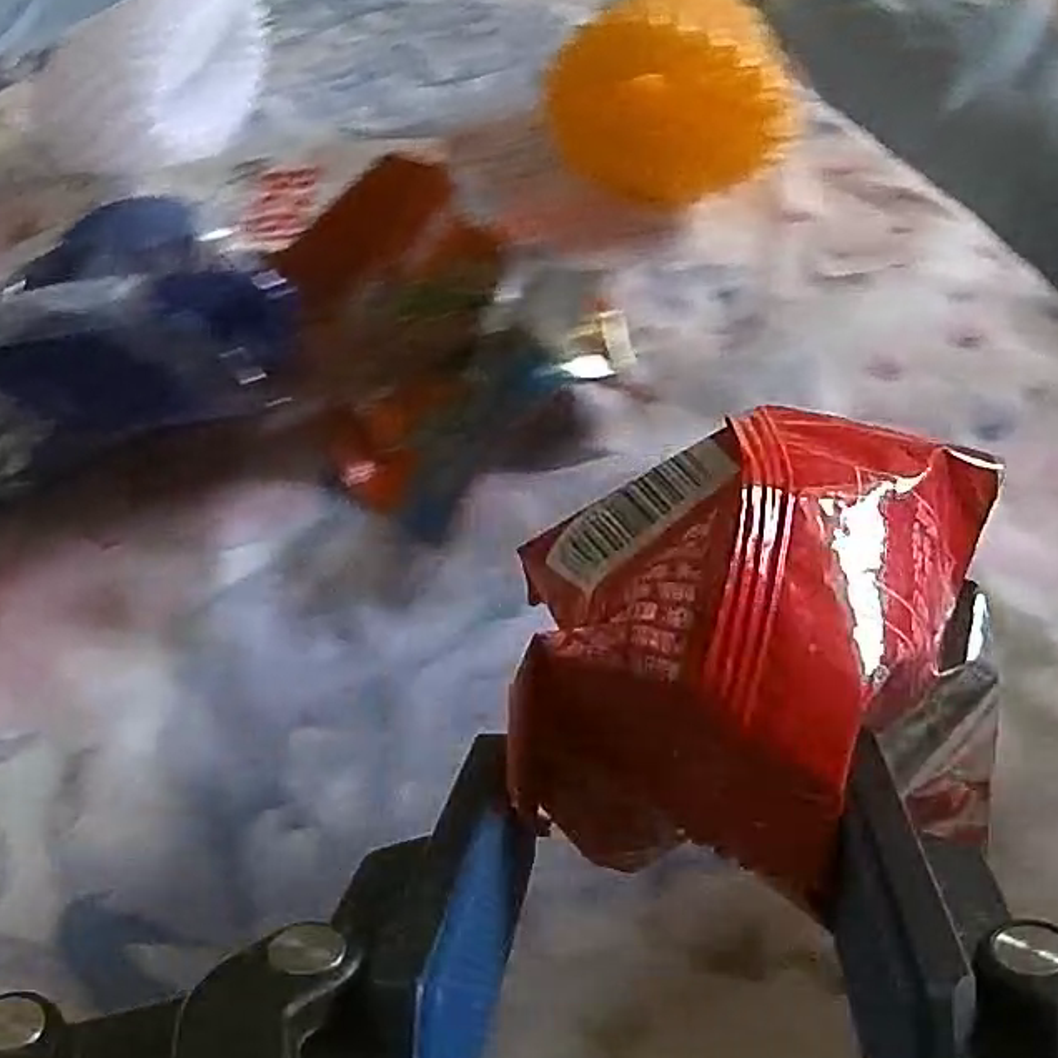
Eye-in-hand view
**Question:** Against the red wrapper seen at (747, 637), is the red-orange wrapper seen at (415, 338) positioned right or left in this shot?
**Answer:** left

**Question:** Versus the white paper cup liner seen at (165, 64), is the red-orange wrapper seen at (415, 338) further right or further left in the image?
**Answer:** right

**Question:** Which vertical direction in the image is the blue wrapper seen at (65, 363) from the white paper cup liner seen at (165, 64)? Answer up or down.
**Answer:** down

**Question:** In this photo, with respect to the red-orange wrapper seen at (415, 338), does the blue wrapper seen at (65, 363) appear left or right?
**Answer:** left

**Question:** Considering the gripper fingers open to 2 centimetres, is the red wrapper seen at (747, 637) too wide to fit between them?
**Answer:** yes

